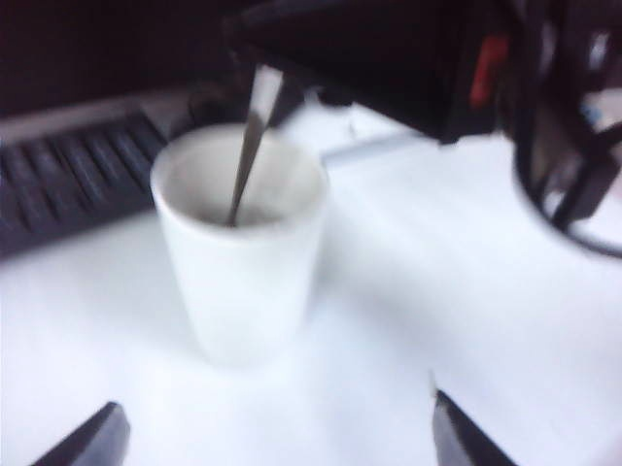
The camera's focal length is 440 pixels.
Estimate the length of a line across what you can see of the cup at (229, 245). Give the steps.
Actual span ≈ 7.5 cm
Edge pixels: (172, 262), (324, 219)
Span in pixels = √((324 - 172)² + (262 - 219)²) = 158 px
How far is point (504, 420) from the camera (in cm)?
26.3
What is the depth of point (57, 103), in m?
0.311
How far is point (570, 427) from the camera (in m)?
0.263
